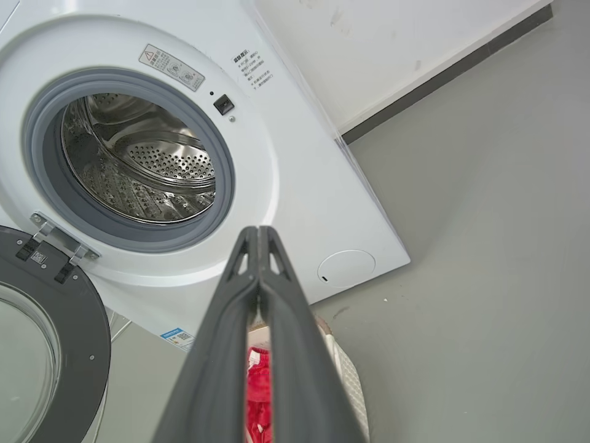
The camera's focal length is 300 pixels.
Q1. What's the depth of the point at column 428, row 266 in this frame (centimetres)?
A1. The point at column 428, row 266 sits about 65.0 centimetres away.

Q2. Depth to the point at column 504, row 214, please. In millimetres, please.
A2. I'd estimate 637 millimetres.

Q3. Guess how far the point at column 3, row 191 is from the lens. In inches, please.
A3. 18.0 inches or so.

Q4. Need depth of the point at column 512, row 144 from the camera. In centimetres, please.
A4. Somewhere near 73.1 centimetres.

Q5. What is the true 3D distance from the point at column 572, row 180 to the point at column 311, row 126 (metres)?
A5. About 0.516 metres apart.

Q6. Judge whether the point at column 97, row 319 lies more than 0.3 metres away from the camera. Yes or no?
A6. yes

